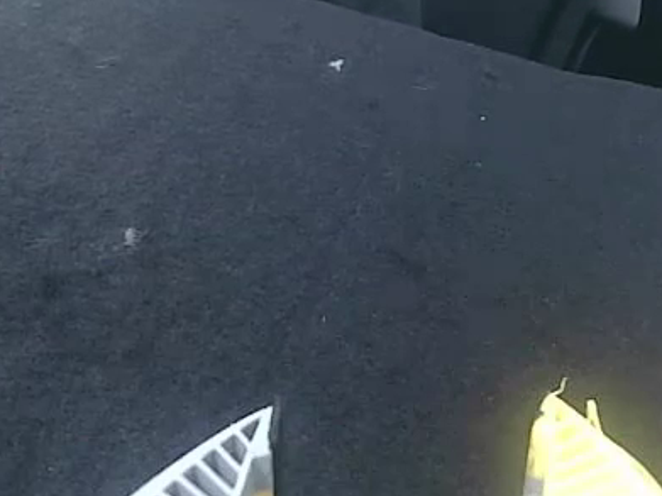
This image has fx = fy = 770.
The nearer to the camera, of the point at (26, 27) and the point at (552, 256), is the point at (552, 256).
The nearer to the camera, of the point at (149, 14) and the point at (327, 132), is the point at (327, 132).
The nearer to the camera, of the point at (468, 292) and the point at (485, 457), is the point at (485, 457).
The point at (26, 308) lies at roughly 278 millimetres from the camera.
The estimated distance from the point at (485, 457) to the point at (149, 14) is 326 millimetres.
